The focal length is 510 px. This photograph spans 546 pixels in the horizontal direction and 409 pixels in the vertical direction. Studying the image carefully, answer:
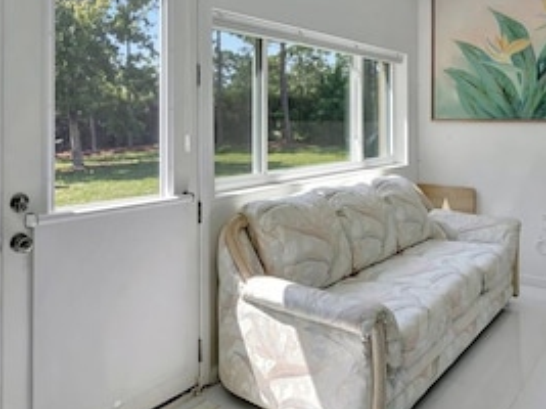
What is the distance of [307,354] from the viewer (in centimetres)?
221

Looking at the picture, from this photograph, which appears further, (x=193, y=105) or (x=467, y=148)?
(x=467, y=148)

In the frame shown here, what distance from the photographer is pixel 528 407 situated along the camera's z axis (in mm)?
2537

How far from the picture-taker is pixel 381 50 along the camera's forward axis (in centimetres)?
395

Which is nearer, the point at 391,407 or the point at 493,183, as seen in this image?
the point at 391,407

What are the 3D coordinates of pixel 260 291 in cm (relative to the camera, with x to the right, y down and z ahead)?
(-6, 36, 232)

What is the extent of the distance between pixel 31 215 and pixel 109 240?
36 centimetres

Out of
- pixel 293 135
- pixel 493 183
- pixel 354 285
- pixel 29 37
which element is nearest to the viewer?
pixel 29 37

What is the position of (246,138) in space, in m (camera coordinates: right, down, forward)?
(-0.16, -0.41, 2.96)

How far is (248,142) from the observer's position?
9.80 ft

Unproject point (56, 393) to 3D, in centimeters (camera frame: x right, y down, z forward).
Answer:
(-82, 69, 204)

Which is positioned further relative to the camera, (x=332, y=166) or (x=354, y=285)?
(x=332, y=166)

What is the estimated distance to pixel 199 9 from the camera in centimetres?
236

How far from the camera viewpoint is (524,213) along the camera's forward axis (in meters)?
4.20

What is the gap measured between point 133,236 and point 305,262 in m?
0.87

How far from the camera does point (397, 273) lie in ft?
9.72

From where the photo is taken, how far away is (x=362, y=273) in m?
3.01

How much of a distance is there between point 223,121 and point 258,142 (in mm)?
366

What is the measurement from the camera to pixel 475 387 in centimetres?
271

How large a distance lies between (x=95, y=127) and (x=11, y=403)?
1045 mm

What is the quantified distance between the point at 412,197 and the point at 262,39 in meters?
1.58

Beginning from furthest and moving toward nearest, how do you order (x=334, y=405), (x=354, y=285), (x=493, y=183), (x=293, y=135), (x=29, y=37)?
(x=493, y=183) > (x=293, y=135) > (x=354, y=285) > (x=334, y=405) > (x=29, y=37)

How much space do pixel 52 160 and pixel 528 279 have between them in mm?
3788
